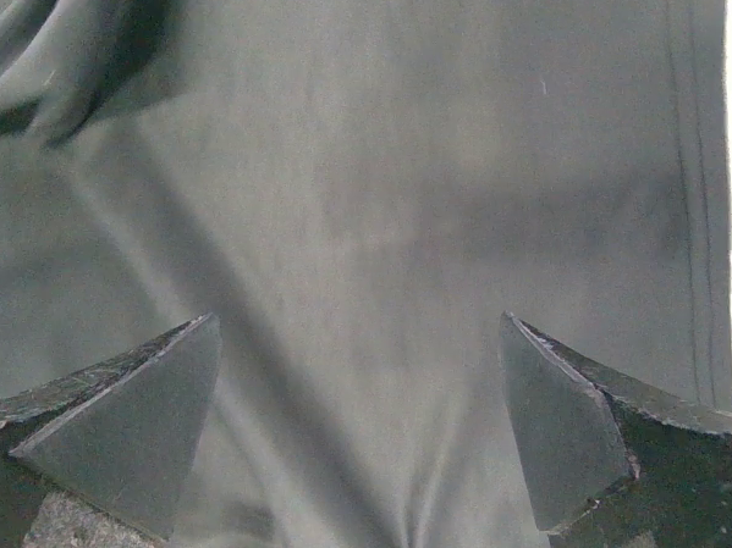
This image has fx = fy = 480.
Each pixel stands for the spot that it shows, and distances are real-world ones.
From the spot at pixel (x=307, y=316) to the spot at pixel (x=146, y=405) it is 0.13 m.
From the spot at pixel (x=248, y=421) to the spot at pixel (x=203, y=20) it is 0.20 m.
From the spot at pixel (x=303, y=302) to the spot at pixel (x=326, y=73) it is 0.10 m.
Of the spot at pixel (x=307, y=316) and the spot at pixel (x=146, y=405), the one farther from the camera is the spot at pixel (x=307, y=316).
